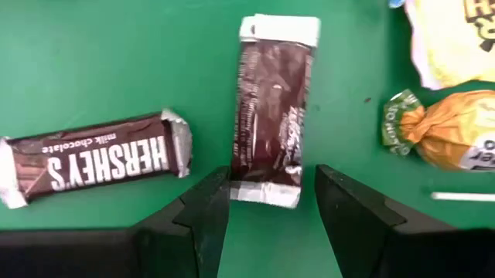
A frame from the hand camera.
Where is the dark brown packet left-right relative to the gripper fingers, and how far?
From here, 1 mm left.
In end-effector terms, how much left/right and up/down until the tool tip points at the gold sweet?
The move is 65 mm right and 25 mm up.
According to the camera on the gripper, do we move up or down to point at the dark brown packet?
Go up to aim at the dark brown packet.
